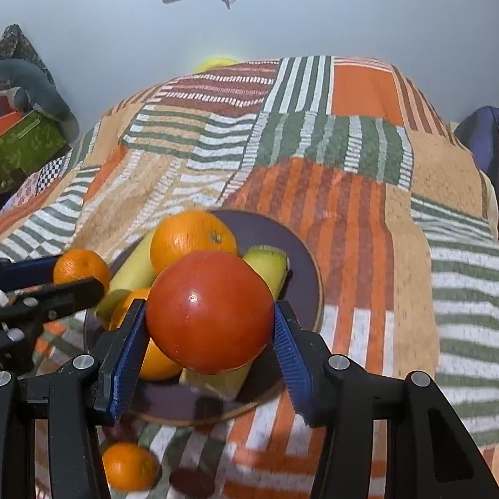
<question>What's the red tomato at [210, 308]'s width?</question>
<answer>Approximately 5.0 cm.</answer>
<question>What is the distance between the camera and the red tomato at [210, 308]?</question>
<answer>Roughly 9.9 cm.</answer>
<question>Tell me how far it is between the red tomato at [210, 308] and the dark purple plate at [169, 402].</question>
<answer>It comes to 11.1 cm.</answer>
